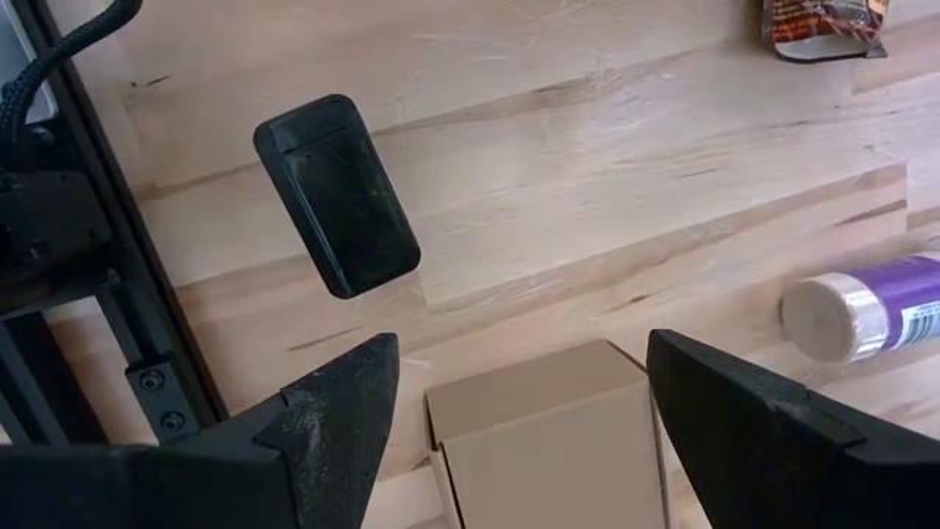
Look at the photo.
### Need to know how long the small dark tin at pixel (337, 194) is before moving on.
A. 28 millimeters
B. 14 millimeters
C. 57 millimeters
C

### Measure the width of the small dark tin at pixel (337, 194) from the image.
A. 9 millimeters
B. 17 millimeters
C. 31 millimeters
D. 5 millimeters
C

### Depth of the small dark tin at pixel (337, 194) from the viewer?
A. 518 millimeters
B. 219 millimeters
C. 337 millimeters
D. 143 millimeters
D

